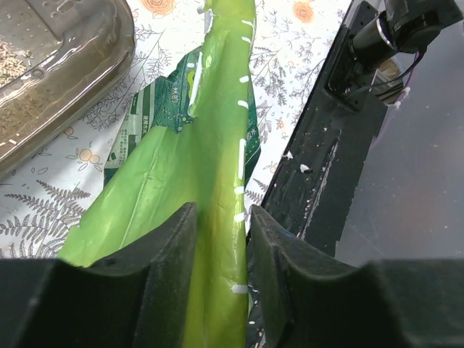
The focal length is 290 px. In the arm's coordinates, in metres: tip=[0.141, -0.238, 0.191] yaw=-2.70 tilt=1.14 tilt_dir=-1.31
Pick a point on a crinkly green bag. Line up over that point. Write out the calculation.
Crinkly green bag: pixel (175, 168)
Spot straight below the gripper: (223, 211)
Gap right in the image ~ -0.022 m
Gap up in the image ~ 0.026 m
Image right, in the arm's axes = (cos(yaw), sin(yaw)) = (cos(-2.70), sin(-2.70)) = (-0.904, -0.427)
Image up, in the arm's axes = (-sin(yaw), cos(yaw)) = (0.427, -0.904)
Move = gap right * image right + gap up * image up = -0.022 * (-0.904, -0.427) + 0.026 * (0.427, -0.904) = (0.031, -0.014) m
New position = tip + move = (0.141, -0.238) + (0.031, -0.014) = (0.172, -0.252) m
Distance to move = sqrt(0.031**2 + (-0.014)**2) = 0.034 m
Lined up before the move (within 0.02 m)? 0.034 >= 0.02, so no
